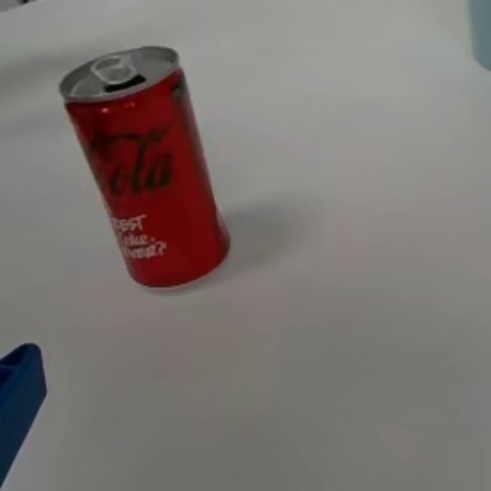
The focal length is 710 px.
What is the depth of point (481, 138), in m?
0.401
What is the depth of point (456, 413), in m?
0.243
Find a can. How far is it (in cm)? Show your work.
Location: (147, 170)
Edge pixels: (112, 52), (182, 284)
Span in the image = sqrt((182 - 112)^2 + (284 - 52)^2) = 242 px
True span: about 11.0 cm
Distance from the camera = focal length * true span / span in the image = 710 * 11.0 / 242 = 32.3 cm
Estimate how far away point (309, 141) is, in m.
0.436
